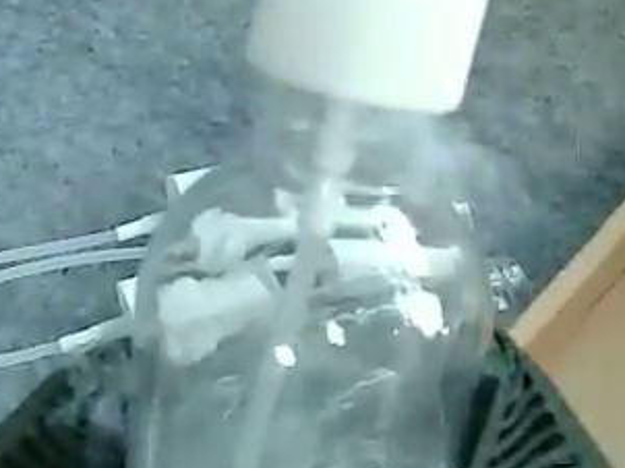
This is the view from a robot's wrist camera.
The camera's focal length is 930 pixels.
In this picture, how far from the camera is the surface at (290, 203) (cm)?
11 cm
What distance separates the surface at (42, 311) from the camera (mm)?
253 mm
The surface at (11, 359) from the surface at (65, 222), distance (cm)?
4 cm
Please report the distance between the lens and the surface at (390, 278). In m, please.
0.11 m
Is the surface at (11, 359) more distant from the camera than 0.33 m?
nope
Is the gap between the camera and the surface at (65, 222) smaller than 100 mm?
nope
